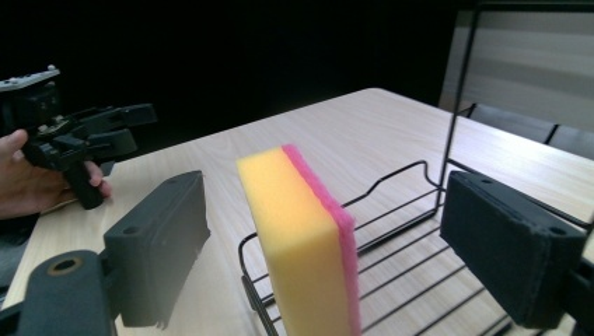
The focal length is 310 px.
distance camera to the surface at <335, 273> (cm) = 10.6
the surface at <107, 143> depth estimate (cm) = 29.8
the surface at <257, 193> distance from viewpoint (cm) = 12.3
the surface at <579, 67> depth value (cm) = 104.0
the surface at <420, 244> z distance from camera (cm) = 26.8
depth at the surface at <394, 268> (cm) = 25.1
the surface at <224, 158> range from camera (cm) = 44.8
3D dist the surface at <420, 244> to the surface at <257, 193> (cm) = 20.1
